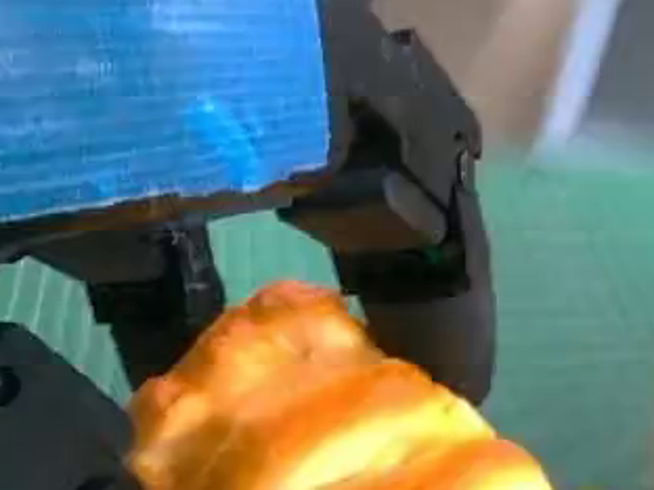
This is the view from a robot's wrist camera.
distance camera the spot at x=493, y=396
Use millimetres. 297
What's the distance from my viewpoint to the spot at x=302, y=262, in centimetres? 34.7
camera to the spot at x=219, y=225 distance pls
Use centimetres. 36.3
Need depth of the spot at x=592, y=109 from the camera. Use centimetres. 127.3
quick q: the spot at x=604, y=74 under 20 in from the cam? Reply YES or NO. NO.
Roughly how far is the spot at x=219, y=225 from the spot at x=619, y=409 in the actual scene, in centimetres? 18.1
